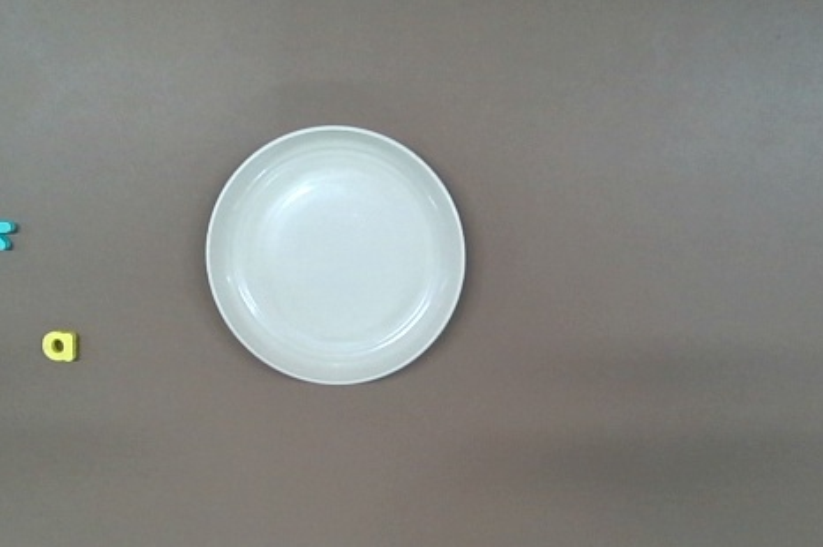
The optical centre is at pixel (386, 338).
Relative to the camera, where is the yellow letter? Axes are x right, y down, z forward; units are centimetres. (-27.1, 0.9, 56.7)
